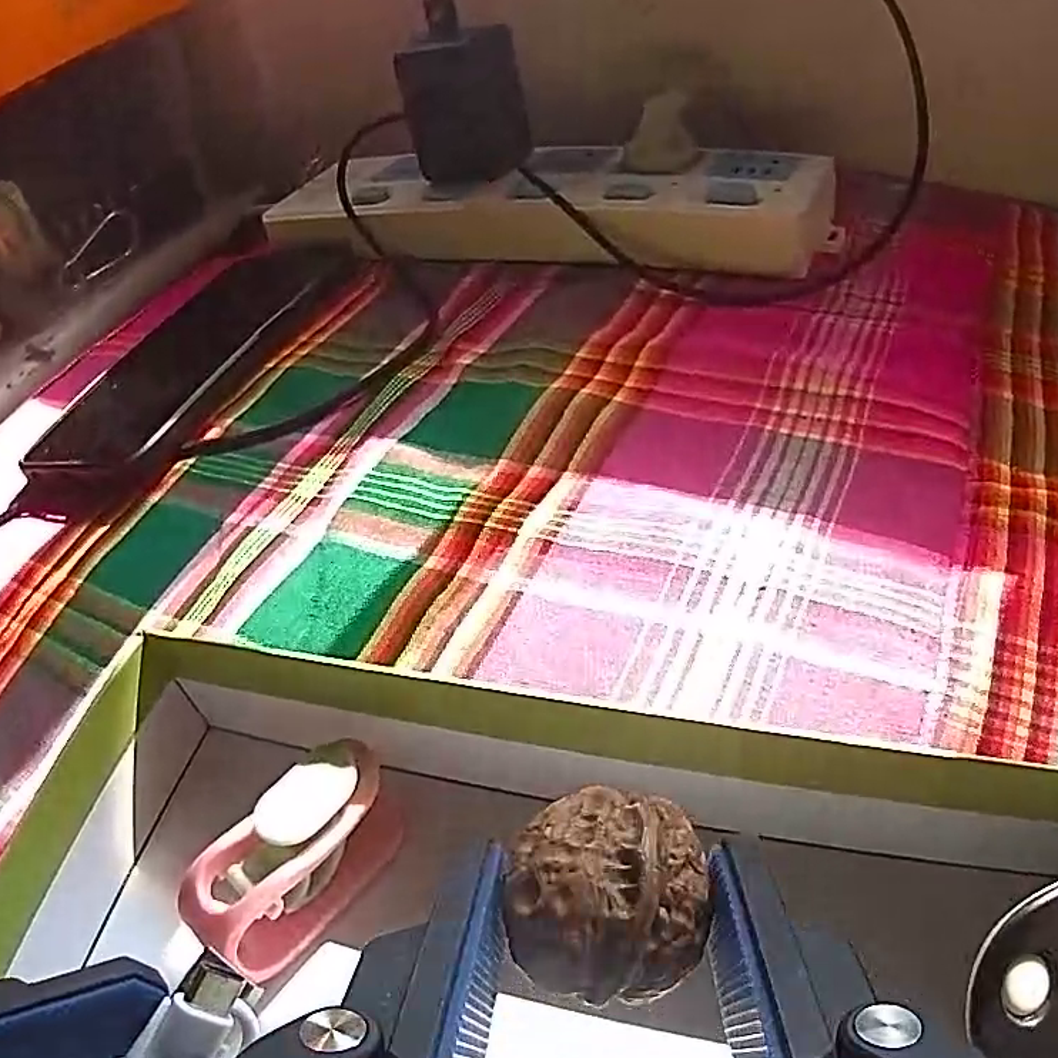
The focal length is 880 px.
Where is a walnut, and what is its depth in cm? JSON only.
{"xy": [605, 900], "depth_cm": 10.5}
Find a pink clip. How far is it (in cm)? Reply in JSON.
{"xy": [291, 864], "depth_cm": 14.8}
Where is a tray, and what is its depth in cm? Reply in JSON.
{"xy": [747, 750], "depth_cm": 14.2}
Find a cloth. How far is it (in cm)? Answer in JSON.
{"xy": [790, 486], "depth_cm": 22.5}
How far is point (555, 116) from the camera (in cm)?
39.7
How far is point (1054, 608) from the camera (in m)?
0.187
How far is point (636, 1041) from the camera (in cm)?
13.9
